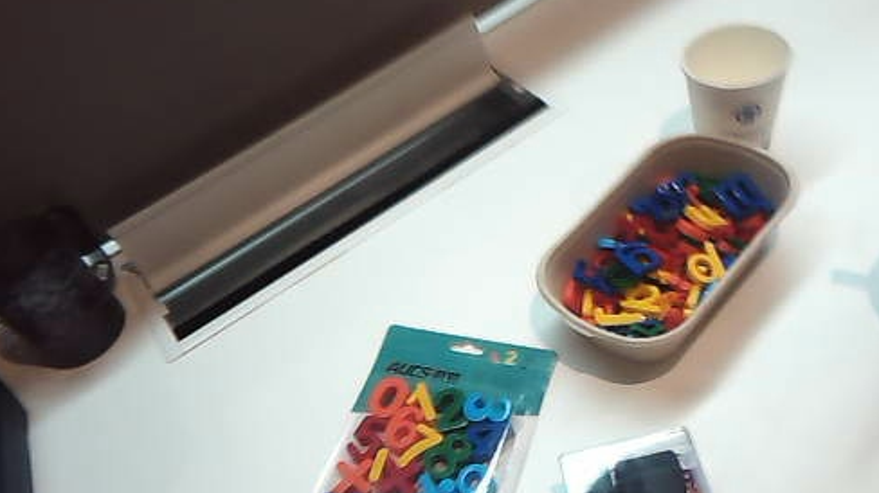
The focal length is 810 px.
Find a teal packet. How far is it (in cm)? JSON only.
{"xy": [420, 475], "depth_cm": 51.1}
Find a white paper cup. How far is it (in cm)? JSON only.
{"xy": [735, 65], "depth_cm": 60.1}
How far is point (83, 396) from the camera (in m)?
0.632
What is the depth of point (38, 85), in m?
0.595
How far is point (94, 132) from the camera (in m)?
0.640
